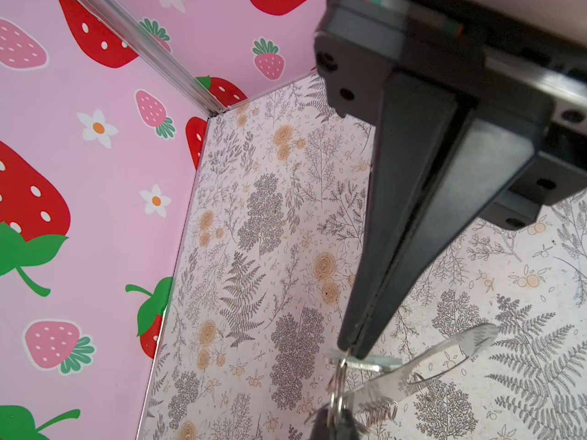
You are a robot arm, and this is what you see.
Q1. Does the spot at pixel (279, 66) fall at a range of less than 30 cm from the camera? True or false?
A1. false

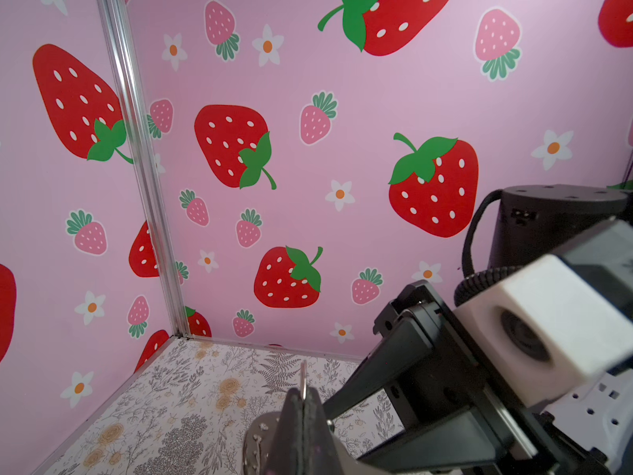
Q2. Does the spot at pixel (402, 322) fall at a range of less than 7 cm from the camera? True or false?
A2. false

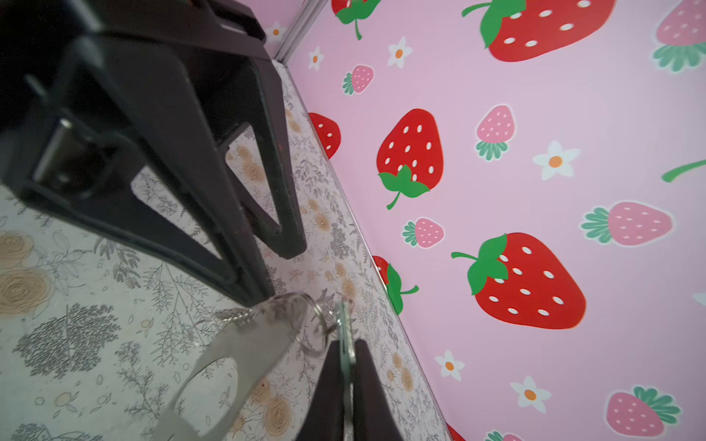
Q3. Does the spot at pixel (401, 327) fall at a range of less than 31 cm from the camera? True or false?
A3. false

